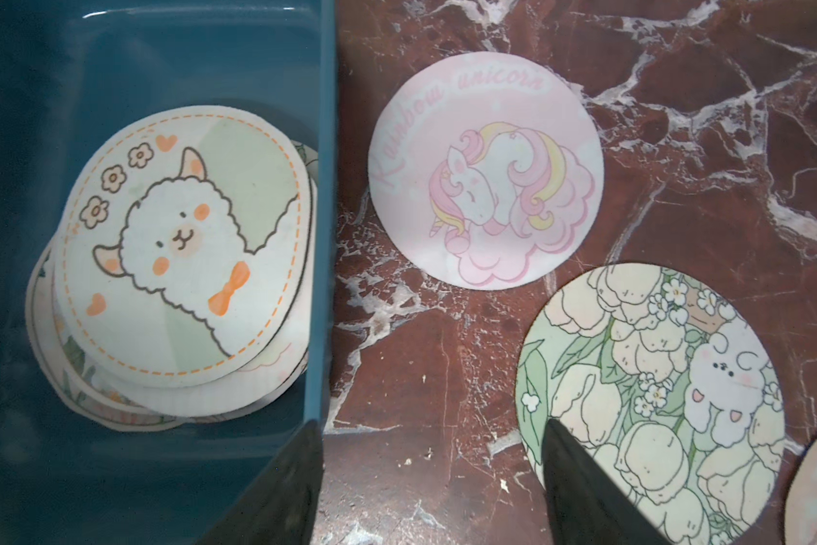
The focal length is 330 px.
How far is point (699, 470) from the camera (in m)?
0.22
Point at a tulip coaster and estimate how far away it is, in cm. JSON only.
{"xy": [647, 391], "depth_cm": 22.6}
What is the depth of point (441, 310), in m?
0.24
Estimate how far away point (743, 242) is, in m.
0.24
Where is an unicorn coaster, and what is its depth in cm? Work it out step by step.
Location: (486, 171)
Endpoints: (433, 64), (539, 277)
Span in the image = √((539 - 433)² + (277 - 64)²) = 238 px
Physical span ≈ 17.9 cm
Distance from the camera = focal length × physical span / span in the image = 330 × 17.9 / 238 = 24.8 cm
